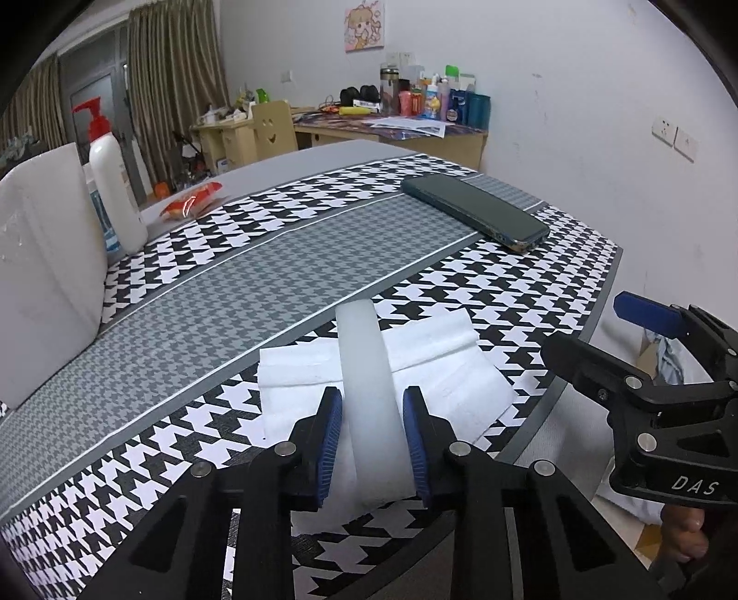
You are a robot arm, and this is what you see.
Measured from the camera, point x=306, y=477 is 6.7 cm away.
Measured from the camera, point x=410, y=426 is 9.9 cm away.
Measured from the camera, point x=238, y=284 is 18.9 cm away.
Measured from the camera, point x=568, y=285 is 19.3 cm away.
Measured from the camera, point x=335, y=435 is 10.0 cm away.
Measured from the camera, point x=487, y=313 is 17.0 cm away.
